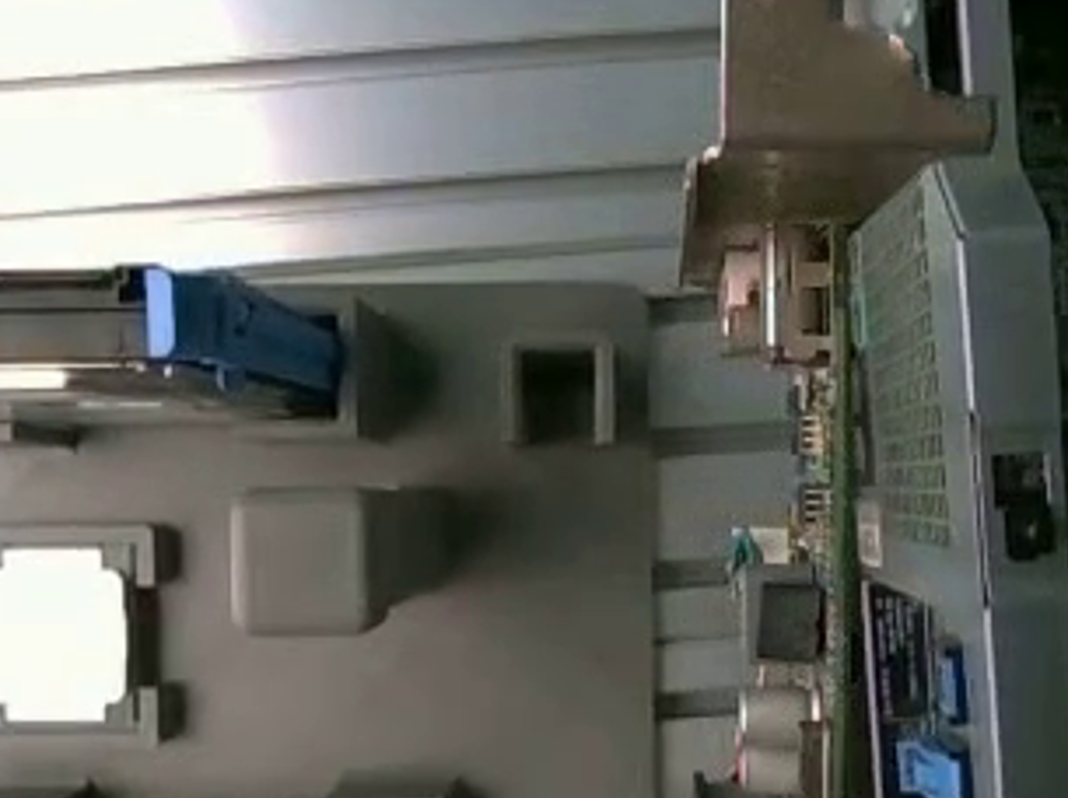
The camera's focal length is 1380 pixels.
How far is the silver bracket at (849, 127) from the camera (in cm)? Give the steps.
Actual size ≈ 2.5 cm
Opposite edges: (723, 127), (992, 127)
Size in the image = 992 - 723 = 269 px
Distance from the camera = focal length · actual size / size in the image = 1380 · 2.5 / 269 = 12.8 cm
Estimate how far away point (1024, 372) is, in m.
0.249
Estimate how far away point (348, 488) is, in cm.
27.3
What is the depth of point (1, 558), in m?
0.394
